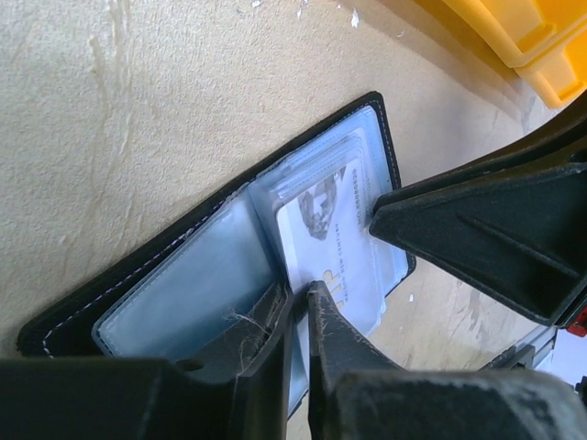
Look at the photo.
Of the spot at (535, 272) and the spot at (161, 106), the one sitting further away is the spot at (535, 272).
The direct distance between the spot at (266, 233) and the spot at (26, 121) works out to 7.5 cm.
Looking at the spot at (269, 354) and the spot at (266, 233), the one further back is the spot at (266, 233).
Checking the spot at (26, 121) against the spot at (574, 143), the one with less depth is the spot at (26, 121).
